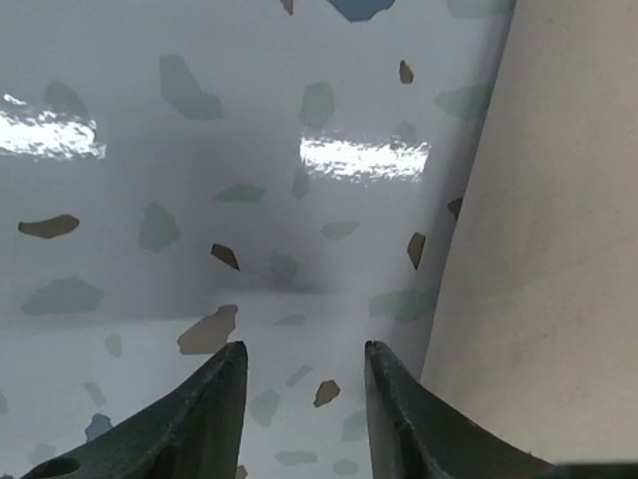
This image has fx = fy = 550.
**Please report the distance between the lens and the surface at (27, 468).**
17.6 centimetres

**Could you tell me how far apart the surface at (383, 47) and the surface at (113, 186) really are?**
7.5 centimetres

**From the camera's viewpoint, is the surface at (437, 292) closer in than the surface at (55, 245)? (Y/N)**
N

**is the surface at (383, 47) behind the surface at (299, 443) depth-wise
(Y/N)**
N

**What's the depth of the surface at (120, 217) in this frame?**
14.3 centimetres

